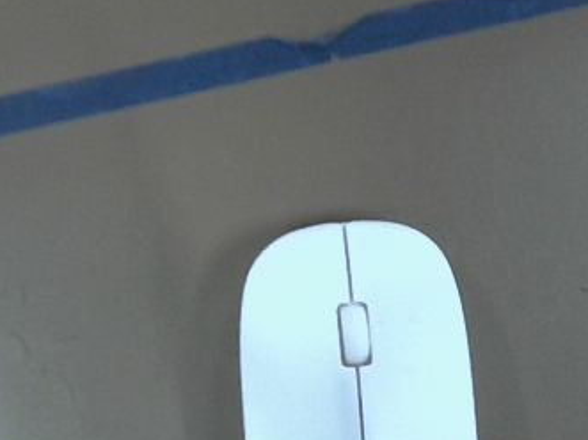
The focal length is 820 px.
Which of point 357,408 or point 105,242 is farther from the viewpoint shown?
point 105,242

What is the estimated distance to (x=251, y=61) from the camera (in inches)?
8.46

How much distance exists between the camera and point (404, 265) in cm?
20.2

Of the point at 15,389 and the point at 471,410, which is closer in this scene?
the point at 471,410

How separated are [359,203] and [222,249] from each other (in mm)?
38

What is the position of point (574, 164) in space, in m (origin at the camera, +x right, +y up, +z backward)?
(0.075, 0.015, -0.216)

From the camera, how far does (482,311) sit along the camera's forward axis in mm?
219

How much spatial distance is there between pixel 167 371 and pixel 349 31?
102 millimetres

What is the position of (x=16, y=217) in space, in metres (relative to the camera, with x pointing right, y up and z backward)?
(-0.072, 0.001, -0.218)

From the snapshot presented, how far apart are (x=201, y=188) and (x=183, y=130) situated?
0.62 inches

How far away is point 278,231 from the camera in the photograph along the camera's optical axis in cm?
21.8

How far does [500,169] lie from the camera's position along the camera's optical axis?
21.6 cm

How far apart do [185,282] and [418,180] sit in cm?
6.7

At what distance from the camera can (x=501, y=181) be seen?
216 millimetres

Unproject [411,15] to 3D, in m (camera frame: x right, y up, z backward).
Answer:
(0.030, 0.053, -0.214)

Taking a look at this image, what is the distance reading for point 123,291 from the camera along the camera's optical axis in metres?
0.220

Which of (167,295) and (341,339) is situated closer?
(341,339)

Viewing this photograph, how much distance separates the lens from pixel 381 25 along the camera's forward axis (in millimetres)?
214

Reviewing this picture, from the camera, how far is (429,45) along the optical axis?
0.214 metres

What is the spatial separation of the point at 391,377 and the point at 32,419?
9.8cm
